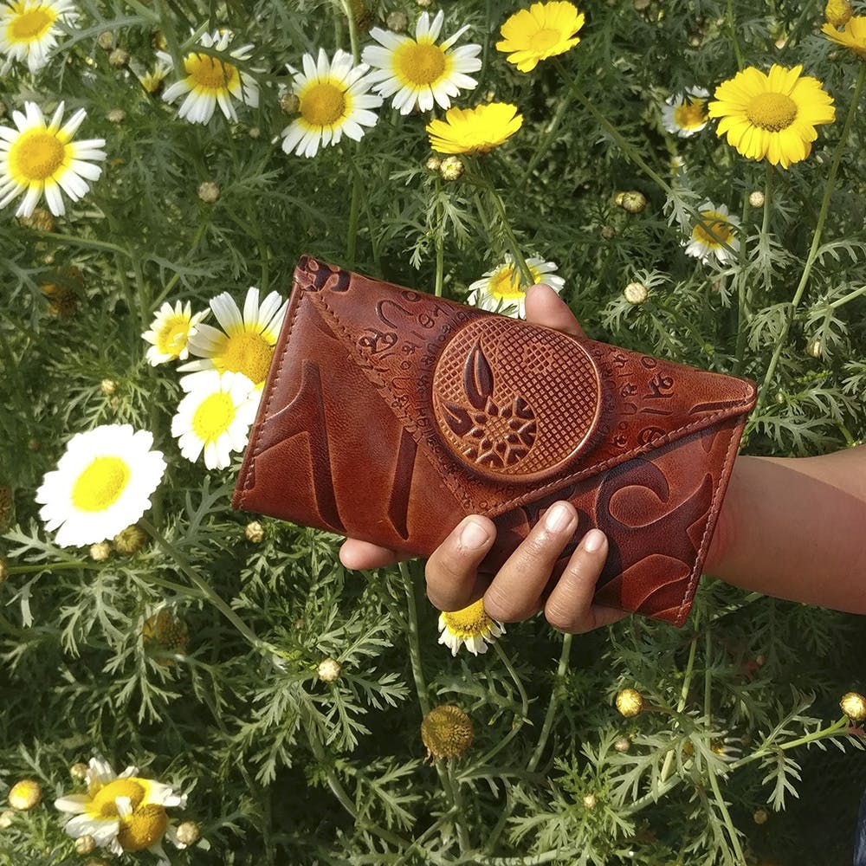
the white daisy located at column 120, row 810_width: 2 in
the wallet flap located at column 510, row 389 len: 7 in
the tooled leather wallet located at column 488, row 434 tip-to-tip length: 7 in
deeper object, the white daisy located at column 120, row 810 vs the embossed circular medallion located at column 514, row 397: The white daisy
